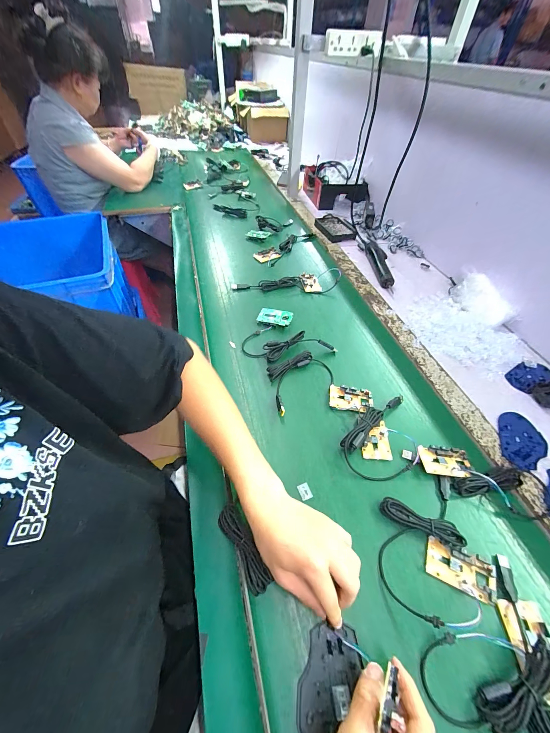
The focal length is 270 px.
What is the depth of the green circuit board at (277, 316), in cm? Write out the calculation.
Edge pixels: (257, 315), (292, 320)
Real size ≈ 7.9 cm
Size in pixels = sqrt((292 - 257)^2 + (320 - 315)^2) = 35 px
Depth = focal length * real size / size in pixels = 270 * 7.9 / 35 = 60.9 cm
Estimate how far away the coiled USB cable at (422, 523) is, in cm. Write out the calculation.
Edge pixels: (379, 504), (467, 543)
Real size ≈ 12.9 cm
Size in pixels = sqrt((467 - 379)^2 + (543 - 504)^2) = 96 px
Depth = focal length * real size / size in pixels = 270 * 12.9 / 96 = 36.3 cm
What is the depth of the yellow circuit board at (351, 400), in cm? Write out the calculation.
Edge pixels: (328, 396), (373, 402)
Real size ≈ 8.1 cm
Size in pixels = sqrt((373 - 328)^2 + (402 - 396)^2) = 45 px
Depth = focal length * real size / size in pixels = 270 * 8.1 / 45 = 48.6 cm
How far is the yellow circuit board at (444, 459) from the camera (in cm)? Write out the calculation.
Edge pixels: (418, 459), (470, 465)
Real size ≈ 8.0 cm
Size in pixels = sqrt((470 - 418)^2 + (465 - 459)^2) = 52 px
Depth = focal length * real size / size in pixels = 270 * 8.0 / 52 = 41.5 cm
